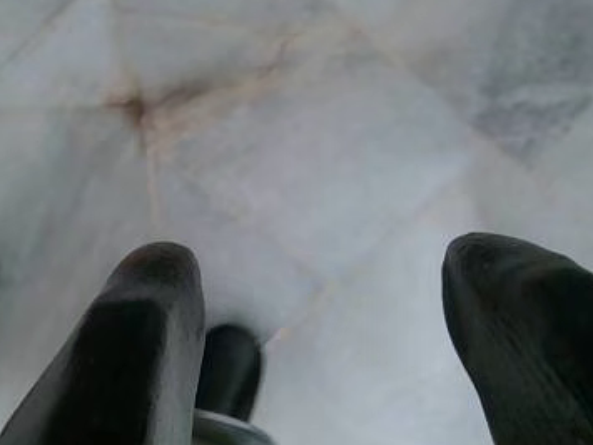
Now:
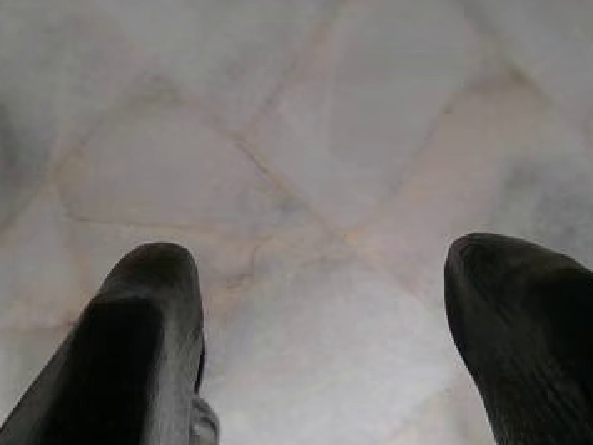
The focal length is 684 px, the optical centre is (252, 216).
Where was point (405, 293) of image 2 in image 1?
[426, 87]
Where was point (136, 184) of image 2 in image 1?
out of view
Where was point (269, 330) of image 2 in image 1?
[299, 116]
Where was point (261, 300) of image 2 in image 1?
[291, 89]
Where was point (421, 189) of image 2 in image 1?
out of view
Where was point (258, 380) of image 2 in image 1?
[289, 161]
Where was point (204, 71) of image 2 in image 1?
out of view
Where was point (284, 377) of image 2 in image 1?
[314, 159]
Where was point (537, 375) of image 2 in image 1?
on the gripper
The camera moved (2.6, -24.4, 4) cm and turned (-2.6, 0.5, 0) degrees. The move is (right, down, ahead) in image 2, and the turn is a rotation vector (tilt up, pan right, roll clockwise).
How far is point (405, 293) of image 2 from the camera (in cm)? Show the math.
In image 1: (426, 87)
Lens distortion: small
Without the rotation = (426, 87) rotated by (2.6, -0.5, 0) degrees = (421, 55)
Shift in y = 55 - 293 = -238 px
Pixels from centre = 55 - 216 = -161 px
Depth = (focal length · move down - pixels from centre · move ahead) / shift = (684 · (-24.4) - (-161) · 4) / (-238) = (-16689.6 - (-644)) / (-238) = -16045.6 / (-238) = 67.4 cm
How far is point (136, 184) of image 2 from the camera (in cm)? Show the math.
In image 1: out of view, so can't triangulate
Depth by eye ≈ 66.0 cm
